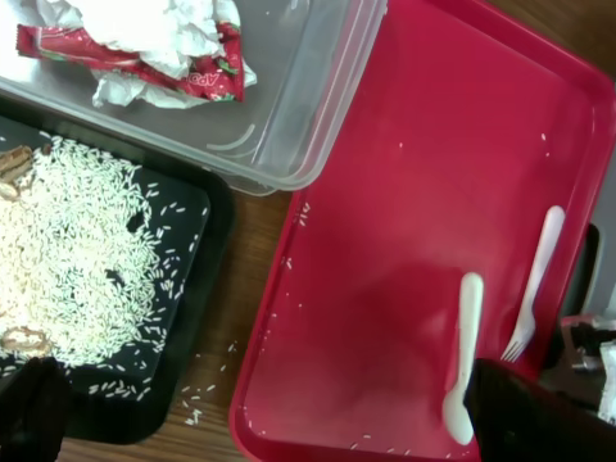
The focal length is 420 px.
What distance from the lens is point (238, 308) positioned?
1.044ft

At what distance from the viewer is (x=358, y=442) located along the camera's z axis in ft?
1.22

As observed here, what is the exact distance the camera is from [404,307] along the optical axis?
0.37m

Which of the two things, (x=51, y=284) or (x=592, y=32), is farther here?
(x=592, y=32)

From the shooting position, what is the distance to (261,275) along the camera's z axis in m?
0.32

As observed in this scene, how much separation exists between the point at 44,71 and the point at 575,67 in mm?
442

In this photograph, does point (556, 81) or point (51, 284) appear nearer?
point (51, 284)

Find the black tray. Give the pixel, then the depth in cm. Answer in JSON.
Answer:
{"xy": [190, 231], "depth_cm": 29.5}

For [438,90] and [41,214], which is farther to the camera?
[438,90]

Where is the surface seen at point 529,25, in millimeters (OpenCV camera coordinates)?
(198, -185, 392)

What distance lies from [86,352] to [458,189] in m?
0.33

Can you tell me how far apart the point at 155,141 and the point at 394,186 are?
0.21 m

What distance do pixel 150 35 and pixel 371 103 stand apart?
0.18 meters

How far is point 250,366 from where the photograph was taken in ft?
1.06

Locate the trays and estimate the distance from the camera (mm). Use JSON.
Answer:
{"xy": [300, 372], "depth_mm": 343}

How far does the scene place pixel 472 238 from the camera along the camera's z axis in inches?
15.46

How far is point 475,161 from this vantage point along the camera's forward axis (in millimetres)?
384

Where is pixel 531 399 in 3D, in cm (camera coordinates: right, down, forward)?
(3.9, 3.0, 7.7)

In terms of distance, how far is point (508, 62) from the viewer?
38.5 centimetres

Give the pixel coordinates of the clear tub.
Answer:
[306, 116]
